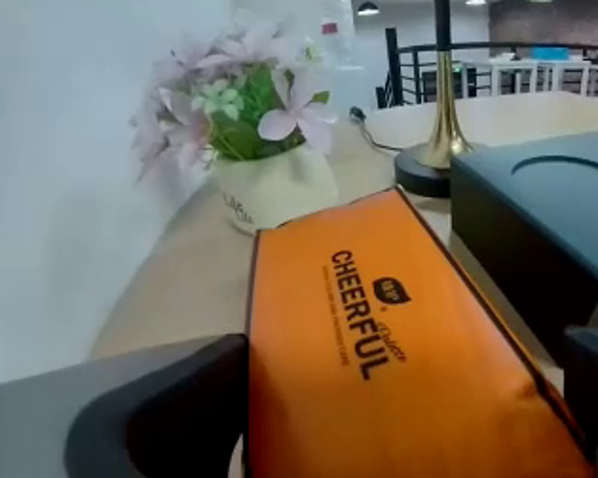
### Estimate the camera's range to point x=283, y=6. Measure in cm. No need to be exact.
78 cm from the camera.

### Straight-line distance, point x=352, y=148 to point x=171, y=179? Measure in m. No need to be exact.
My estimate is 0.27 m.

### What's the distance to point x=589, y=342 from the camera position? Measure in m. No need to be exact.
Looks like 0.05 m.

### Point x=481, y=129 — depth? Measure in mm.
Looks like 409 mm.

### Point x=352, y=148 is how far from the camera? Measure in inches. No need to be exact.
About 18 in.

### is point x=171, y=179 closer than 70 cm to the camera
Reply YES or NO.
YES

